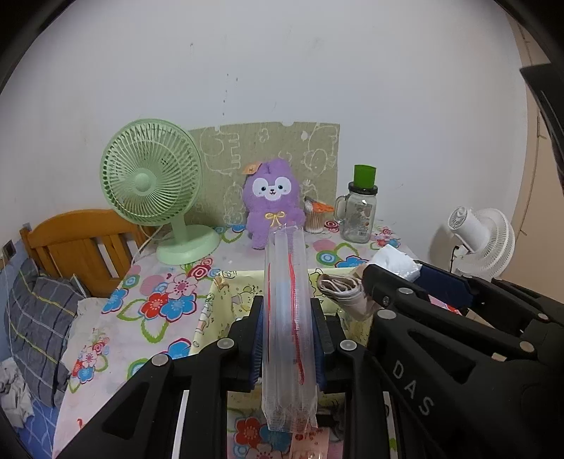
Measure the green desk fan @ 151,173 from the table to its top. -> It's 30.3 cm tall.
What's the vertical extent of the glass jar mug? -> It stands 13.1 cm high.
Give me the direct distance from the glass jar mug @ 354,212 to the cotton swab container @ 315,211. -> Somewhere around 9.4 cm.
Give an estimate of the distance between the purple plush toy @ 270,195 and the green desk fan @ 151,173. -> approx 26.4 cm
